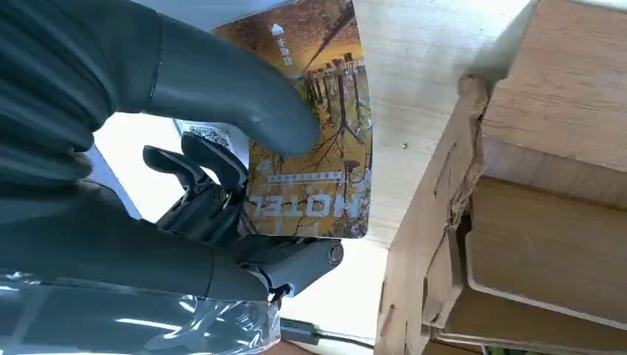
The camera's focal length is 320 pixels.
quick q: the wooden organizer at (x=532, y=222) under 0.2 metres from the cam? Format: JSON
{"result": true}
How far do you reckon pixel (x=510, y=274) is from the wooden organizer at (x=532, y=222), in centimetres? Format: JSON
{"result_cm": 3.1}
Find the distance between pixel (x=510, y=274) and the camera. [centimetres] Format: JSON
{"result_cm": 10.7}
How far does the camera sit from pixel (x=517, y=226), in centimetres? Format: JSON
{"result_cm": 12.3}
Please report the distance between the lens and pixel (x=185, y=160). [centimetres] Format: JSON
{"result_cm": 15.7}
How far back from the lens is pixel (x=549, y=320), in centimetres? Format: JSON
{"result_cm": 11.8}
